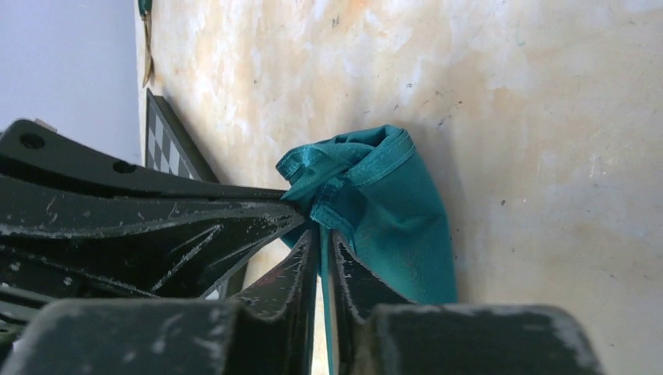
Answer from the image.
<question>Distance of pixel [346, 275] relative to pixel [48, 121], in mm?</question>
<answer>714</answer>
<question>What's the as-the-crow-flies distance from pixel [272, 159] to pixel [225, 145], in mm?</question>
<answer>90</answer>
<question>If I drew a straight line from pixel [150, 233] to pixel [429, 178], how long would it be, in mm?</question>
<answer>122</answer>
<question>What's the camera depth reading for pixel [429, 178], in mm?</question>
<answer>141</answer>
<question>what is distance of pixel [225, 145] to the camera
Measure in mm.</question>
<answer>325</answer>
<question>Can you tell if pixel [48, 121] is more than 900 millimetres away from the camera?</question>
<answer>No</answer>
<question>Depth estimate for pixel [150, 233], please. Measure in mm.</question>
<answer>146</answer>
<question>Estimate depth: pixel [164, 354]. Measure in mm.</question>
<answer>30</answer>
